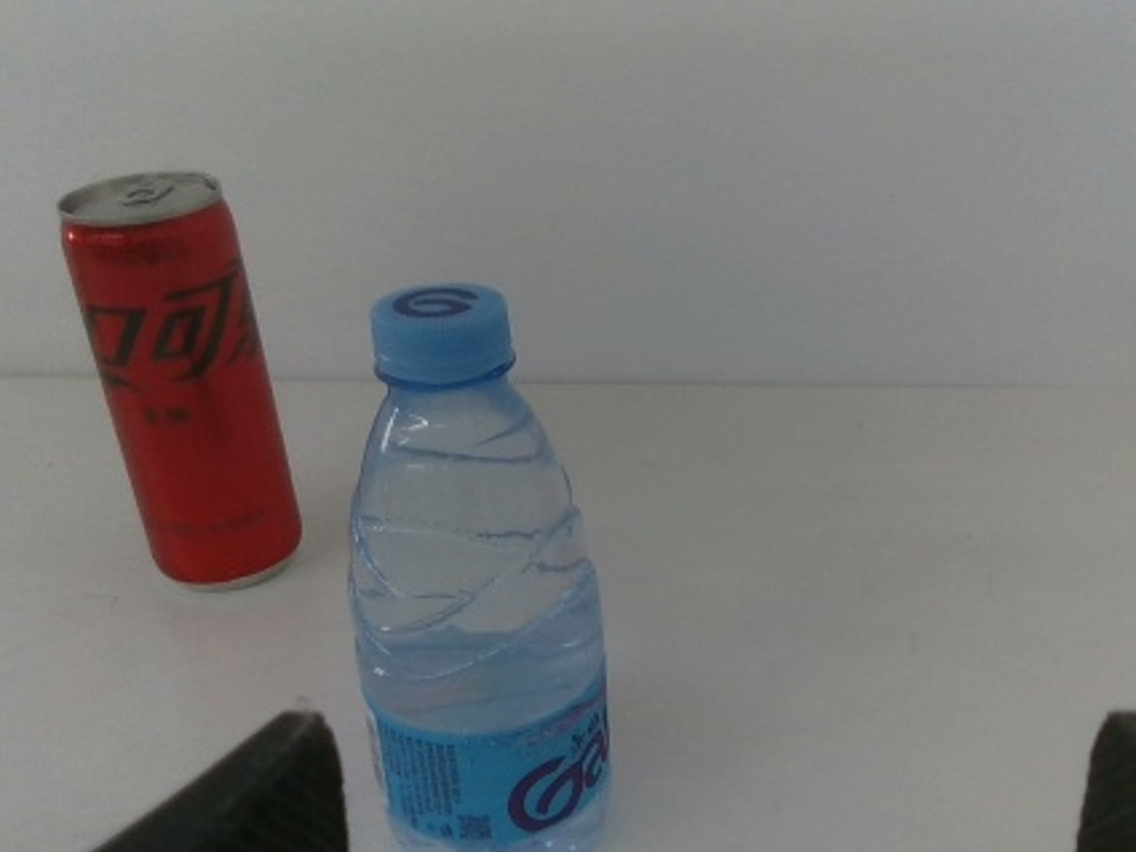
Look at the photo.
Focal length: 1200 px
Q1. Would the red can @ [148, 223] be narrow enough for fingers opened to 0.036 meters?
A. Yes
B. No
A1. B

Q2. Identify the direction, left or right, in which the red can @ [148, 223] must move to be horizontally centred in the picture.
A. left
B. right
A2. B

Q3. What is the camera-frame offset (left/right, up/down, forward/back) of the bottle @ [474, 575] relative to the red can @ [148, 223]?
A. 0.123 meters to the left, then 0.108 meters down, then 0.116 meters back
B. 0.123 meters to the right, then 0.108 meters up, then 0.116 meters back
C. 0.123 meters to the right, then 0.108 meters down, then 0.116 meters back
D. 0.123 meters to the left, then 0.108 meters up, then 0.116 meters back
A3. C

